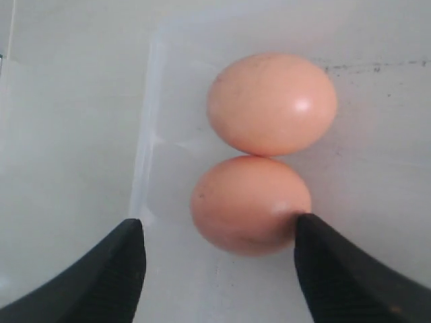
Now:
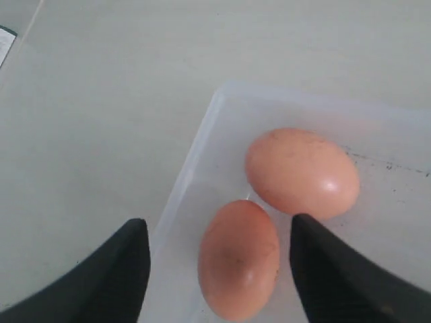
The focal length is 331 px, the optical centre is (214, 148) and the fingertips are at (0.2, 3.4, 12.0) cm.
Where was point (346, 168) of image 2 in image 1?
[308, 79]
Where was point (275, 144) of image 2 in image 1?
[221, 86]
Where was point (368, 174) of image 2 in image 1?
[355, 85]
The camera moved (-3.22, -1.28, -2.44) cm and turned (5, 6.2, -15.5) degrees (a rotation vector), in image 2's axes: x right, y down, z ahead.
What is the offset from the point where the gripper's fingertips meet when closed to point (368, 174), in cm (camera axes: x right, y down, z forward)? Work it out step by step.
Match in image 1: (355, 85)
Lens distortion: small
Without the rotation = (355, 85) rotated by (-5, -6.2, 15.5) degrees = (321, 149)
Parallax in x = 321 - 368 = -47 px
Pixels from centre = 321 - 214 = 107 px
Depth = (focal length * move right - pixels from centre * move ahead) / parallax = (331 * (-3.22) - 107 * (-2.44)) / (-47) = (-1065.82 - (-261.08)) / (-47) = -804.74 / (-47) = 17.1 cm
Right of the camera = (x - centre x) * depth / focal length = (368 - 214) * 17.1 / 331 = 8.0 cm
Down from the camera = (y - centre y) * depth / focal length = (174 - 148) * 17.1 / 331 = 1.3 cm
From the fingertips = (right, down, depth) - fingertips = (8.0, 1.3, 17.1) - (0.2, 3.4, 12.0) = (7.8, -2.1, 5.1) cm
Between the fingers? no
